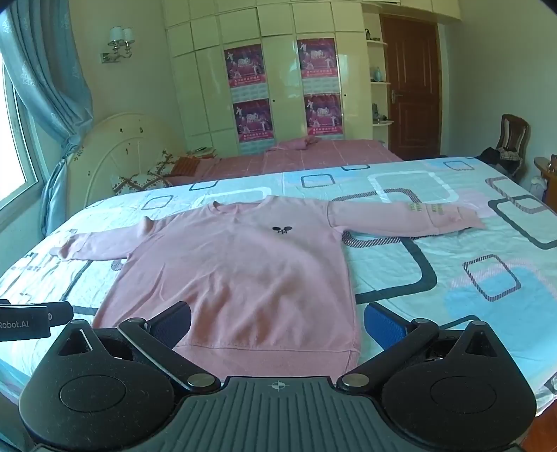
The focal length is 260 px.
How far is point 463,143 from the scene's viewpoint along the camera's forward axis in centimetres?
267.0

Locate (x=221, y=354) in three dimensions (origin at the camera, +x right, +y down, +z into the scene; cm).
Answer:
(-8.0, 17.7, 32.8)

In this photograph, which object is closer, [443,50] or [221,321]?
[221,321]

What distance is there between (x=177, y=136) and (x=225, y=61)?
0.95 m

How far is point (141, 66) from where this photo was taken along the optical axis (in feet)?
5.81

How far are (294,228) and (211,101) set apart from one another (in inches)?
98.67

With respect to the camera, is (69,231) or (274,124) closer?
(69,231)

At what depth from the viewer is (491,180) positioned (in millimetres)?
687

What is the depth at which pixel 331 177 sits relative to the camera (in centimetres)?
86.1

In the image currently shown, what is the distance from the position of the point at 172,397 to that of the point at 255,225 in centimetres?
59.3

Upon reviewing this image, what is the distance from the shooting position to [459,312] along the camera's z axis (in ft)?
1.07

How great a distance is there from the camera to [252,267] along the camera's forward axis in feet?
1.64

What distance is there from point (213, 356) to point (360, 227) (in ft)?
1.35

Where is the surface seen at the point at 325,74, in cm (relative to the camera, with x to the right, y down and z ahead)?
(49.2, -159.8, 240.0)

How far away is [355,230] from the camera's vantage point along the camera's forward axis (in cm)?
56.9

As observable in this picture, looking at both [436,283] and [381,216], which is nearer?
[436,283]

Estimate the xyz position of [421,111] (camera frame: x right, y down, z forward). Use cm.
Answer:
(193.1, -158.5, 295.7)

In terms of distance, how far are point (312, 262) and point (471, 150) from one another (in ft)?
10.68

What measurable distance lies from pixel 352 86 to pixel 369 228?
248.4 centimetres

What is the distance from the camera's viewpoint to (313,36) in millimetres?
2183

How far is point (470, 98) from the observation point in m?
2.29

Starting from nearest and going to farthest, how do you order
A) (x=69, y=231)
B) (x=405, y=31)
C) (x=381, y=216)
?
(x=381, y=216), (x=69, y=231), (x=405, y=31)

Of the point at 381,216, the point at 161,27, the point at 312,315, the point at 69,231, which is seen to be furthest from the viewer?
the point at 161,27
